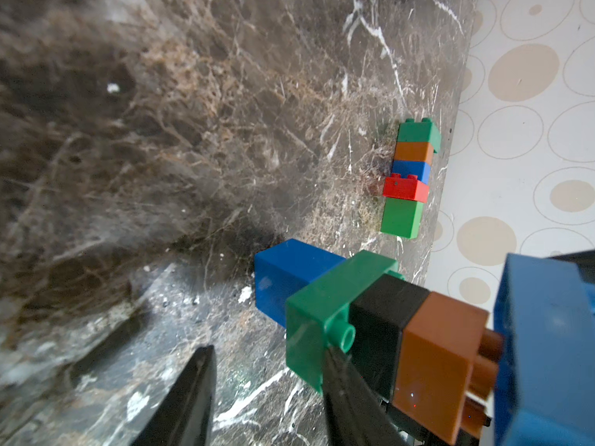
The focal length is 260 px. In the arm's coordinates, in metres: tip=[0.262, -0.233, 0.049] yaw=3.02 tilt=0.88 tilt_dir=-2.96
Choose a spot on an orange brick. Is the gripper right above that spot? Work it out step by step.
Orange brick: at (408, 151)
Going straight down, the gripper lands at: (200, 314)
Gap right in the picture ≈ 0.260 m
Gap up in the picture ≈ 0.064 m
Picture right, in the arm's axes = (cos(yaw), sin(yaw)) = (cos(3.02), sin(3.02)) = (-0.993, 0.121)
Picture up, in the arm's axes = (-sin(yaw), cos(yaw)) = (-0.121, -0.993)
Move = gap right * picture right + gap up * picture up = 0.260 * (-0.993, 0.121) + 0.064 * (-0.121, -0.993) = (-0.266, -0.032) m
Target = tip + move = (0.262, -0.233) + (-0.266, -0.032) = (-0.004, -0.265) m
Length of the move = sqrt((-0.266)^2 + (-0.032)^2) = 0.268 m
Lined up (within 0.02 m)? 0.268 >= 0.02, so no
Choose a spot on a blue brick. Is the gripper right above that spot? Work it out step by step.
Blue brick: at (289, 265)
Going straight down, the gripper lands at: (200, 314)
Gap right in the picture ≈ 0.037 m
Gap up in the picture ≈ 0.017 m
Picture right, in the arm's axes = (cos(yaw), sin(yaw)) = (cos(3.02), sin(3.02)) = (-0.993, 0.121)
Picture up, in the arm's axes = (-sin(yaw), cos(yaw)) = (-0.121, -0.993)
Move = gap right * picture right + gap up * picture up = 0.037 * (-0.993, 0.121) + 0.017 * (-0.121, -0.993) = (-0.039, -0.012) m
Target = tip + move = (0.262, -0.233) + (-0.039, -0.012) = (0.223, -0.245) m
Length of the move = sqrt((-0.039)^2 + (-0.012)^2) = 0.041 m
Lined up (within 0.02 m)? 0.041 >= 0.02, so no
